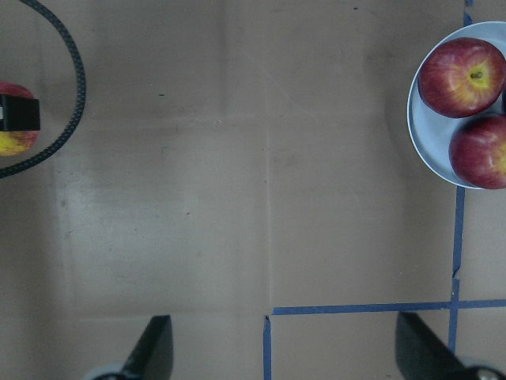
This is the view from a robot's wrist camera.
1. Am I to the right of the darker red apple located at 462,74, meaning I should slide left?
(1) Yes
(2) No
2
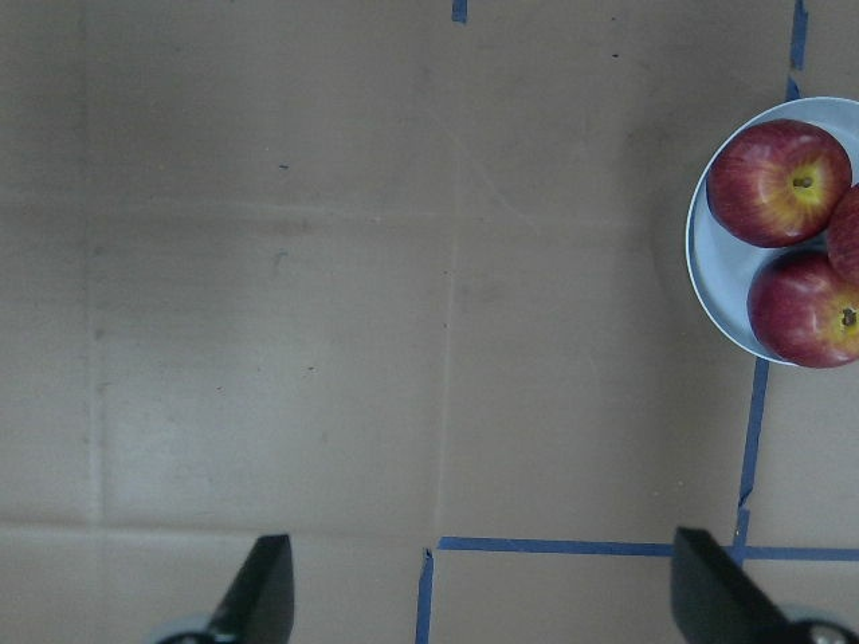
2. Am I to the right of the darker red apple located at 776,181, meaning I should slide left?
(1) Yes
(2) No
2
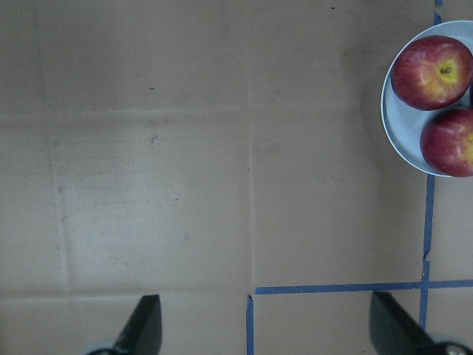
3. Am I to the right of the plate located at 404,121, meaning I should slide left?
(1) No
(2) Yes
1
